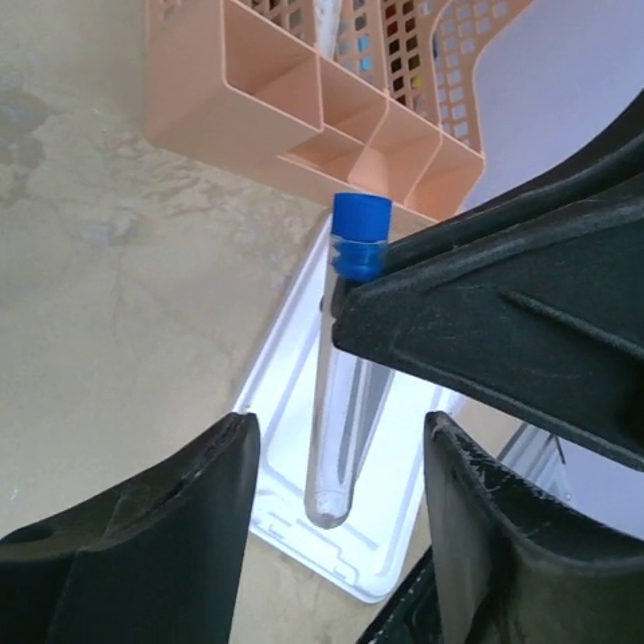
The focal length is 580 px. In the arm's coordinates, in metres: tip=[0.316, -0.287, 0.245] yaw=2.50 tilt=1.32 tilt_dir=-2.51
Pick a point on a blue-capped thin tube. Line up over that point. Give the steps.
Blue-capped thin tube: pixel (354, 381)
Going straight down, the gripper lands at: (5, 477)
Offset right in the picture ≈ -0.013 m, ignoring height (the point only appears right of the landing spot because of the viewpoint)
Offset up in the picture ≈ 0.006 m
Picture right, in the arm's axes = (cos(yaw), sin(yaw)) = (cos(2.50), sin(2.50)) = (-0.801, 0.598)
Picture up, in the arm's axes = (-sin(yaw), cos(yaw)) = (-0.598, -0.801)
Move = offset right × picture right + offset up × picture up = -0.013 × (-0.801, 0.598) + 0.006 × (-0.598, -0.801) = (0.007, -0.013) m
Goal = tip + move = (0.316, -0.287) + (0.007, -0.013) = (0.323, -0.300) m
Length of the move = √(0.007² + (-0.013)²) = 0.015 m
Already lined up (within 0.02 m)? 0.015 < 0.02, so yes
